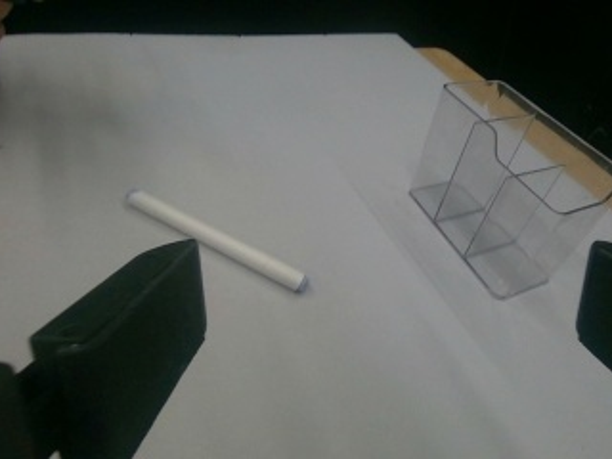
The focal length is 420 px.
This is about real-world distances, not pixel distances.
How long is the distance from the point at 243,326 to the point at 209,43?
41.3cm

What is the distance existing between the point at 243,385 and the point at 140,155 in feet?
0.716

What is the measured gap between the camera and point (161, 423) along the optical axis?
21.0cm

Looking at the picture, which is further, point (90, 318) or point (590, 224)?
point (590, 224)

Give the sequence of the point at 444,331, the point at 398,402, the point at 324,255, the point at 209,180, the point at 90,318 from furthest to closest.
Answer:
1. the point at 209,180
2. the point at 324,255
3. the point at 444,331
4. the point at 398,402
5. the point at 90,318

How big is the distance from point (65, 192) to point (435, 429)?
293mm

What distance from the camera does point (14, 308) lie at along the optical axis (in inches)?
9.63

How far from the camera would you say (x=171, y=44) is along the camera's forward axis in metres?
0.512

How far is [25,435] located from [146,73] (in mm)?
466

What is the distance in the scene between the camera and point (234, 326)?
0.253 meters

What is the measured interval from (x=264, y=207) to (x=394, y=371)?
15.9 centimetres

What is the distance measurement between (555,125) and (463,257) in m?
0.115

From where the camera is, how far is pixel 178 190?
0.331 meters

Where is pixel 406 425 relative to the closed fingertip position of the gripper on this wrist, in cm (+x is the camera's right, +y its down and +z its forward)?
(3.5, 10.0, 11.0)

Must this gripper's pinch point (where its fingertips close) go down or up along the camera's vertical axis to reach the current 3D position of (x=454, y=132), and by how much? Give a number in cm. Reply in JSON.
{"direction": "up", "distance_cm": 7.7}

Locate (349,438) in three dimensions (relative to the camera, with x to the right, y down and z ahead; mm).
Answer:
(22, 108, 213)

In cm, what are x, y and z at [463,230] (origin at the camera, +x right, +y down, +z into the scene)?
(12.1, 0.1, 30.8)

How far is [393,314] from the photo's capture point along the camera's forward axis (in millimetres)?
272

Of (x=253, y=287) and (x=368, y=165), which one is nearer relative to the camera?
(x=253, y=287)

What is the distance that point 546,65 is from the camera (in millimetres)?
1745

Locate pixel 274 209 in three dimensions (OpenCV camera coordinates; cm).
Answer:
(-2.4, -1.6, 33.0)

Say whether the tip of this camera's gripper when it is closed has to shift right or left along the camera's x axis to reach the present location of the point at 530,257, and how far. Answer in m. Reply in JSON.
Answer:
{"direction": "right", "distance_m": 0.128}

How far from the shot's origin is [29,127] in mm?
362

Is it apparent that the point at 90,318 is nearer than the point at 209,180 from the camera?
Yes

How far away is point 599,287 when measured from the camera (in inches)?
3.10

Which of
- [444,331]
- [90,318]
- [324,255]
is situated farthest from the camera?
[324,255]

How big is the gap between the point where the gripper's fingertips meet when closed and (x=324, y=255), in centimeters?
19.2
